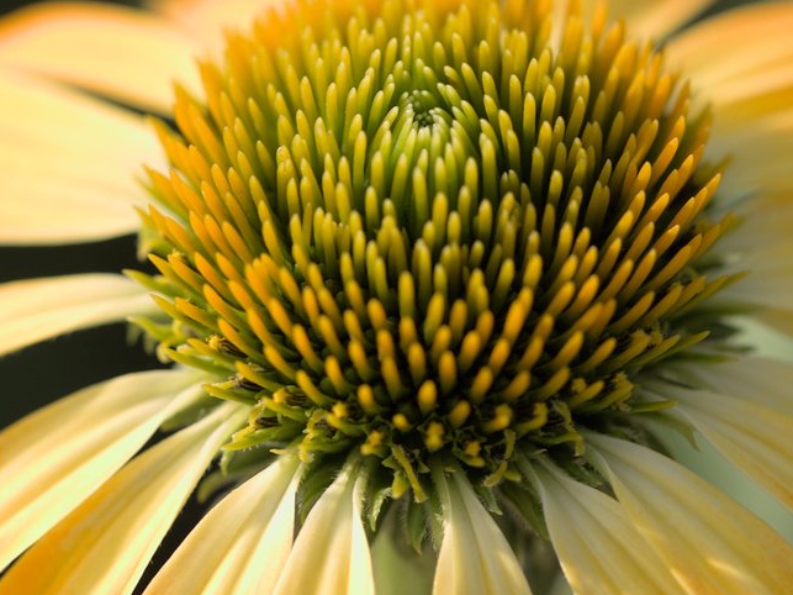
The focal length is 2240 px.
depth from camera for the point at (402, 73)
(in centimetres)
12.4 cm
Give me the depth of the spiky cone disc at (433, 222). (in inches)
4.6 in
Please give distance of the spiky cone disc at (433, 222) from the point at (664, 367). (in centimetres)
1.5 cm
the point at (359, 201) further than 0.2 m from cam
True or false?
false
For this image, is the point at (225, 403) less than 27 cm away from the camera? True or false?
true
